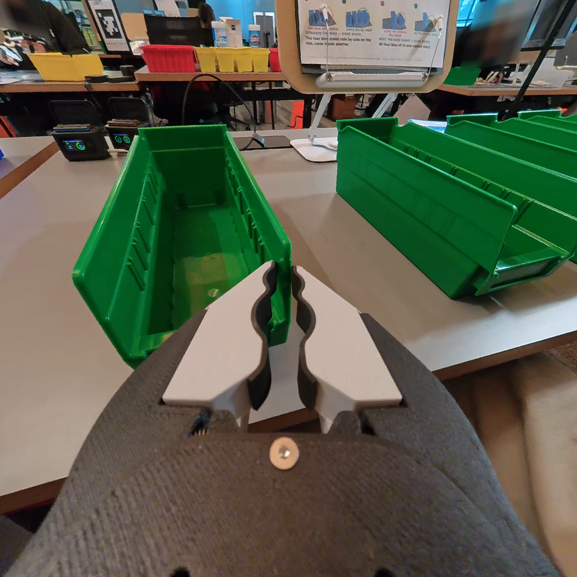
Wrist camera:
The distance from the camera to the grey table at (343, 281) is 26.2 centimeters.
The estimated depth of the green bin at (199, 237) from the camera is 30.5 centimeters.
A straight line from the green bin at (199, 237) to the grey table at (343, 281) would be 18.5 centimeters long.
